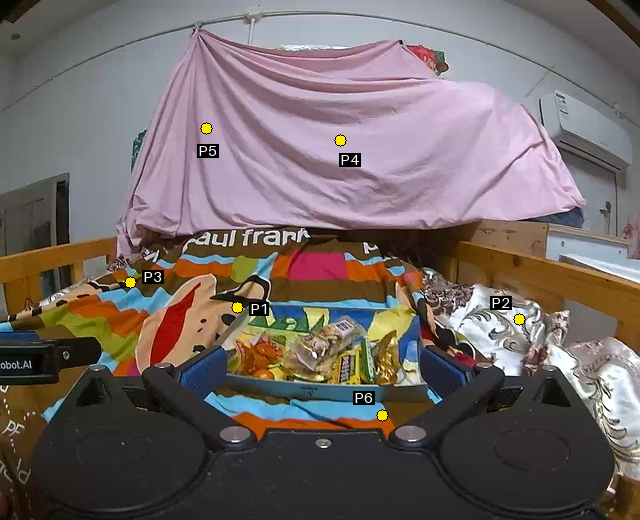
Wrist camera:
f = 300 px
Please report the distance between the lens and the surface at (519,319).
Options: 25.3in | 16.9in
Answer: 16.9in
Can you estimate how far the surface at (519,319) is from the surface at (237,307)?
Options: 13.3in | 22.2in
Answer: 22.2in
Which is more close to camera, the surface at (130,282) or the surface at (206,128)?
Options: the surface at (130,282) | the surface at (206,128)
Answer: the surface at (130,282)
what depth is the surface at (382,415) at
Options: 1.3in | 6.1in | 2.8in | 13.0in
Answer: 13.0in
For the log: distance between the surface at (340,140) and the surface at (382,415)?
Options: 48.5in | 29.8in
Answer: 29.8in
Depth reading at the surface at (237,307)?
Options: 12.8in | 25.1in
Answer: 25.1in
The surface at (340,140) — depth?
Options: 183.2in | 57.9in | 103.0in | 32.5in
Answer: 32.5in
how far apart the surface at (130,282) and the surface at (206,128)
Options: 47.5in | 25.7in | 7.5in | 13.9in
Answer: 25.7in
